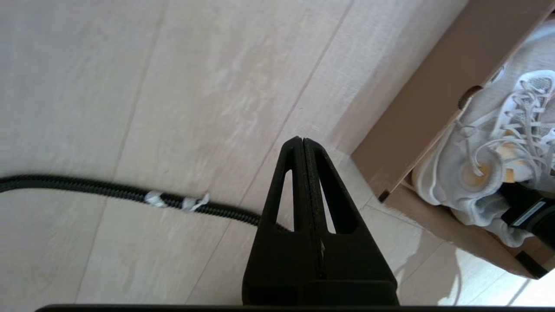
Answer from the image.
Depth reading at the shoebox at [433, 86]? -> ~34.7 centimetres.
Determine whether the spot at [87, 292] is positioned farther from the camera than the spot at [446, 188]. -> Yes.
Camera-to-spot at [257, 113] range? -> ~41.7 centimetres.
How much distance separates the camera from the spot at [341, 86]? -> ~40.6 centimetres.
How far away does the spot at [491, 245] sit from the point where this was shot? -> ~43.8 centimetres.
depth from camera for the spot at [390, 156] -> ~36.5 centimetres.
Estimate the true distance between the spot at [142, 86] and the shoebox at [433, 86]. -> ~38.3 centimetres.
